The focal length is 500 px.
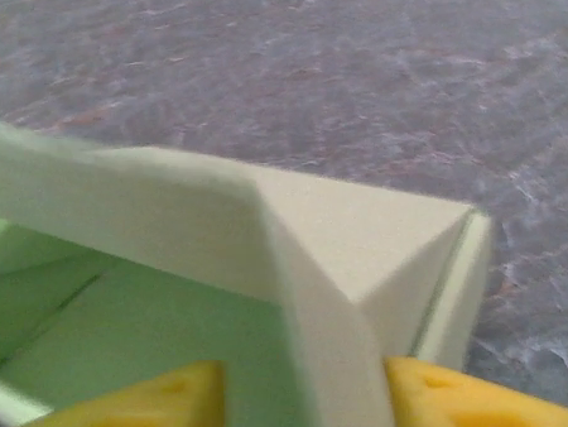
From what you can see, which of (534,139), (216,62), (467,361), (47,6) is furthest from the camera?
(47,6)

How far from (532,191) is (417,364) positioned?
0.462 feet

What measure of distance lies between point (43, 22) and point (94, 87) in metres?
0.119

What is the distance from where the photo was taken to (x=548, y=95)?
223 mm

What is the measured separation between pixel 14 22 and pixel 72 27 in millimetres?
67

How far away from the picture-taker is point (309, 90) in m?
0.265

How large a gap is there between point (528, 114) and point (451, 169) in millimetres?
47

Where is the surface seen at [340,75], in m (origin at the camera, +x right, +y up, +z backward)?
(0.031, 0.076, -0.266)

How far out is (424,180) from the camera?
0.214 meters

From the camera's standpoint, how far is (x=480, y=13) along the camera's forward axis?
266mm

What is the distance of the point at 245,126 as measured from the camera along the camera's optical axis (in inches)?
10.32

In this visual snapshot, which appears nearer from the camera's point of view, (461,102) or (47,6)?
(461,102)

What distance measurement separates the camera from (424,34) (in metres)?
0.268

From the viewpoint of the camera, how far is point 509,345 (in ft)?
0.551

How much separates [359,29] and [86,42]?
0.199 meters

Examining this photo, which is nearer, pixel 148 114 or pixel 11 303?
pixel 11 303

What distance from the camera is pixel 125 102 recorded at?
30.1 cm

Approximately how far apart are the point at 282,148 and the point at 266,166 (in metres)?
0.013

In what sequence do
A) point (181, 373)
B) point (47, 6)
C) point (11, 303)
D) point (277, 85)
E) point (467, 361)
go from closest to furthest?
point (181, 373)
point (467, 361)
point (11, 303)
point (277, 85)
point (47, 6)

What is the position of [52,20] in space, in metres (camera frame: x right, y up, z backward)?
(-0.181, 0.151, -0.385)

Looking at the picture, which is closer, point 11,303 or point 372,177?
point 11,303

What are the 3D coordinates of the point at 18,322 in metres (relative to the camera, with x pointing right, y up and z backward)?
(-0.101, -0.042, -0.193)

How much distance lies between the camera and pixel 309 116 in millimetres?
254
